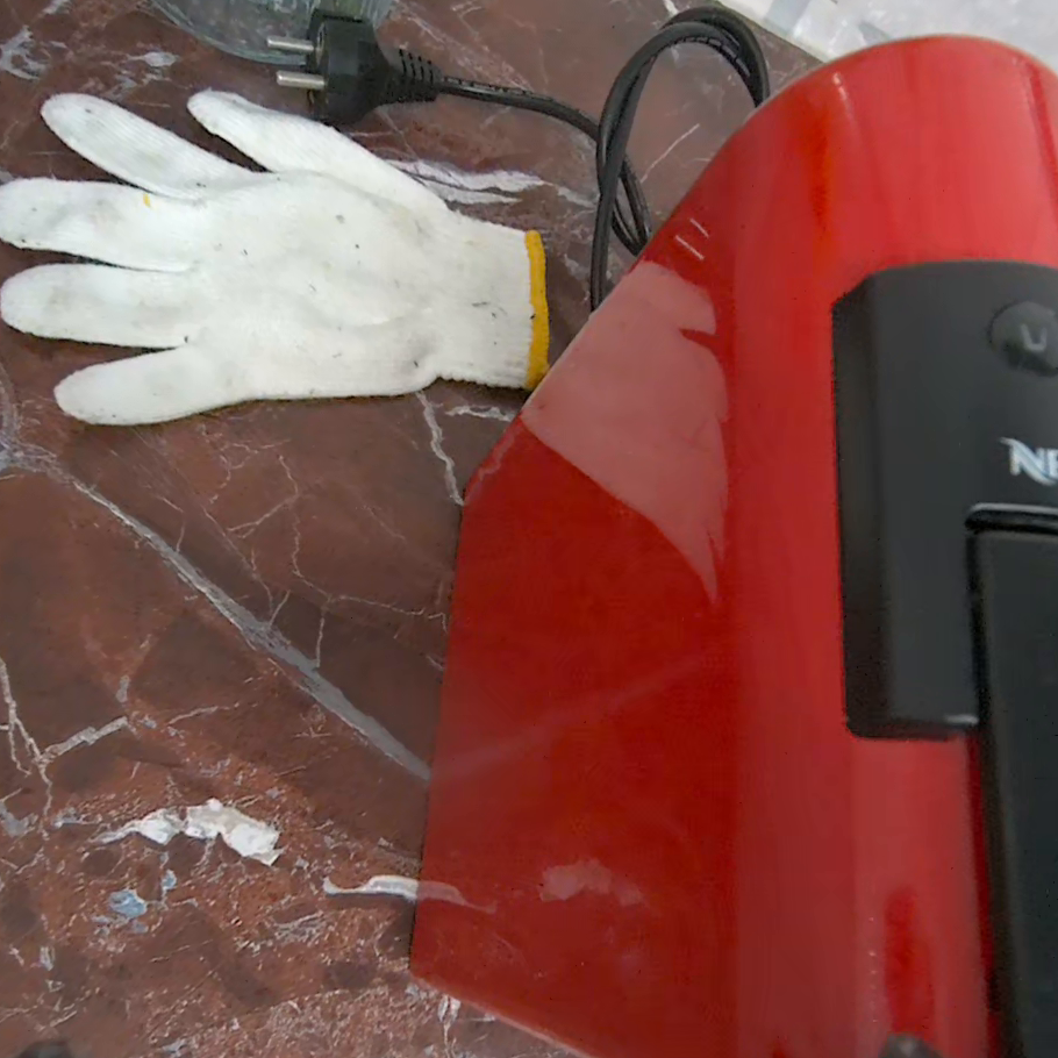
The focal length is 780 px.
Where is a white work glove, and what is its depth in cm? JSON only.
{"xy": [304, 279], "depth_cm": 30.8}
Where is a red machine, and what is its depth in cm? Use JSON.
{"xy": [830, 769], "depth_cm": 11.4}
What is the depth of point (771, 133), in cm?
15.8
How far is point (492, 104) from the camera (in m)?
0.368
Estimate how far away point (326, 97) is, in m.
0.320
